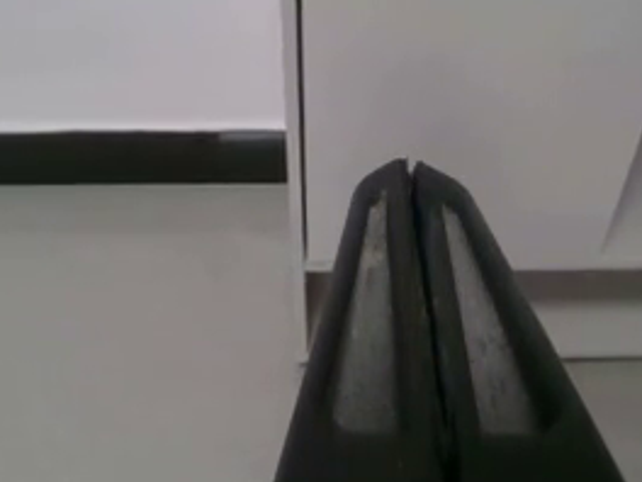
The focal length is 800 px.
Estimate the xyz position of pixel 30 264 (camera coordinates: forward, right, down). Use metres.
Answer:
(0.815, -0.292, 0.023)

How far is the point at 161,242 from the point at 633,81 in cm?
50.4

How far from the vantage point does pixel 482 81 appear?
0.498m

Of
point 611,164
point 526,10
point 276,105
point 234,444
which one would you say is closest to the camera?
point 526,10

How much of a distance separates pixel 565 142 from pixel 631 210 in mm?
173

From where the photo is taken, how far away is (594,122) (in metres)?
0.527

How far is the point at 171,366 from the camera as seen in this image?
2.407 ft

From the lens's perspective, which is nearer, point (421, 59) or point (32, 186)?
point (421, 59)

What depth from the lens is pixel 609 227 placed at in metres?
0.659

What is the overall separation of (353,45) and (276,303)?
36.2 cm

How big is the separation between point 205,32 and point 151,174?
0.184m

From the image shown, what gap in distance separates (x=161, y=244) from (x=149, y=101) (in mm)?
148

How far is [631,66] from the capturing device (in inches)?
19.51

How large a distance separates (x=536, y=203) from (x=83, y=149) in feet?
1.641

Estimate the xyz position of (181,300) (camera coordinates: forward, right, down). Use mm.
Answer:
(784, -135, 57)

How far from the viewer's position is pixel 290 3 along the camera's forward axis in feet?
1.458

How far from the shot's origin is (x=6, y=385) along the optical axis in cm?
72.0

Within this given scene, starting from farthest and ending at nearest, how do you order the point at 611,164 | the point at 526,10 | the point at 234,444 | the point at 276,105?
the point at 276,105 > the point at 234,444 > the point at 611,164 > the point at 526,10

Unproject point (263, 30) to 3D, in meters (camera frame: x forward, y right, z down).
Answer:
(0.767, -0.055, -0.202)

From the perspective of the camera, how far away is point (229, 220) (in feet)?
2.806

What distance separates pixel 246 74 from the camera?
0.802 meters

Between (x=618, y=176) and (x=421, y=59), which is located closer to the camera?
(x=421, y=59)
